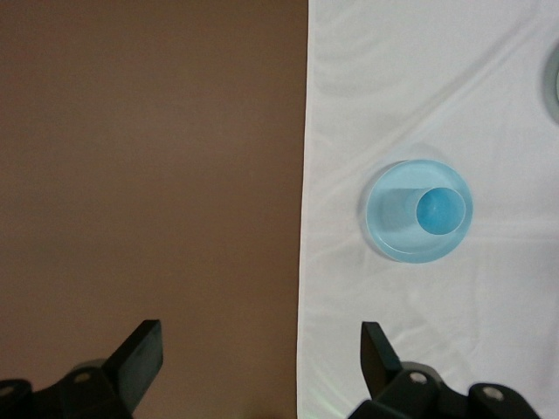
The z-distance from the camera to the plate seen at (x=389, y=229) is 60.4 cm.
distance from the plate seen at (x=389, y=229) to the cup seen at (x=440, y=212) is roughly 8.9 cm
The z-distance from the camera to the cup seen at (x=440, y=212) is 57.2 cm.
